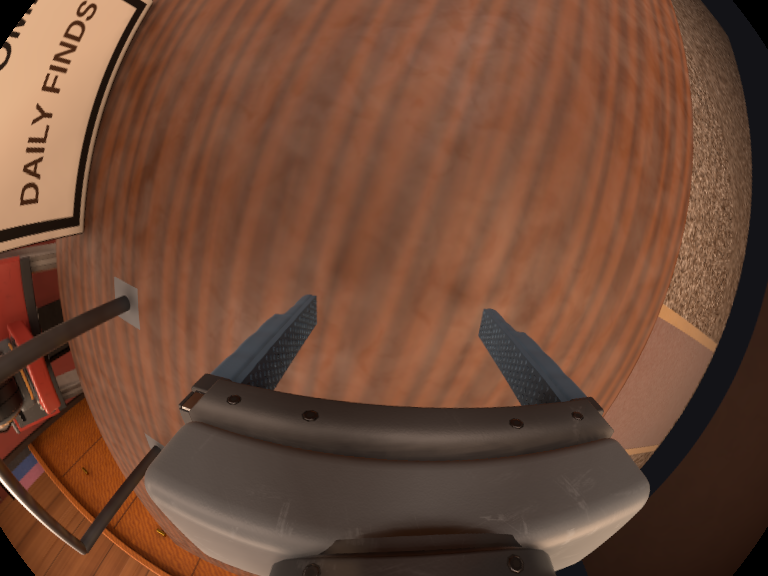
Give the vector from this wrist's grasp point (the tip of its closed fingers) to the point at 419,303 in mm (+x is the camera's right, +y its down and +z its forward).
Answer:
(19, -9, 29)

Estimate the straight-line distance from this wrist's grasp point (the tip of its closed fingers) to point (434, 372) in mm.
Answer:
85

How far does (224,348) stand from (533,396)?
11.28 inches

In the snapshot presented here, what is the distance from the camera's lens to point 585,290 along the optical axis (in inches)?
8.93

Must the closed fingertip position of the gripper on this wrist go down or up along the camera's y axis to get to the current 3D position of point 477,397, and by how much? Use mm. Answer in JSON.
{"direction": "down", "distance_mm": 94}

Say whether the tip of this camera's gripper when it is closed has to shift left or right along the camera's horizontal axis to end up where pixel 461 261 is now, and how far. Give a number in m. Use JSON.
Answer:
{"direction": "right", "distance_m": 0.054}

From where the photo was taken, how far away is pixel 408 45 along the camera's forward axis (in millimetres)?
173

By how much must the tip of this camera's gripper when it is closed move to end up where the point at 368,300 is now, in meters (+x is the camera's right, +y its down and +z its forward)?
(-0.026, -0.011, 0.030)

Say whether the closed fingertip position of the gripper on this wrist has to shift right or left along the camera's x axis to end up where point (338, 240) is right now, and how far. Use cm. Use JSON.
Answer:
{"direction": "left", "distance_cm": 5.0}

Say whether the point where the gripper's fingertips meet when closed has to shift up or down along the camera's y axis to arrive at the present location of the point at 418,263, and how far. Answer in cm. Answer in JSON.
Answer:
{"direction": "up", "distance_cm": 4.3}

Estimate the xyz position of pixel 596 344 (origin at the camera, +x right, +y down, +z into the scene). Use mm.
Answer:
(245, 65, 243)

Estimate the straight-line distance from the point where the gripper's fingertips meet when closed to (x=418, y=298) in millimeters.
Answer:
35

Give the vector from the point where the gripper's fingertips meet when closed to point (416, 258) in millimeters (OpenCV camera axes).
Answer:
(15, -47, 19)

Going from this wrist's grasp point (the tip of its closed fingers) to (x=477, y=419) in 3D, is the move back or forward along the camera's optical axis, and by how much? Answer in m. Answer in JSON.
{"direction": "back", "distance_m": 0.138}

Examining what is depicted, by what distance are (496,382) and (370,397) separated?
5.21 inches

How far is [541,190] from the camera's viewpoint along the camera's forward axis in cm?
20.5

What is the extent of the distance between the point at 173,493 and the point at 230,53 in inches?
13.18

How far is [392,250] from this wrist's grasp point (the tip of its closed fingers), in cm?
5.6

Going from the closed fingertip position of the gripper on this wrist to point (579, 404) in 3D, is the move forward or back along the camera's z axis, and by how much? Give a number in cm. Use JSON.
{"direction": "back", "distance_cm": 13.6}

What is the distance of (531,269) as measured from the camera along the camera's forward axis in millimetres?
224
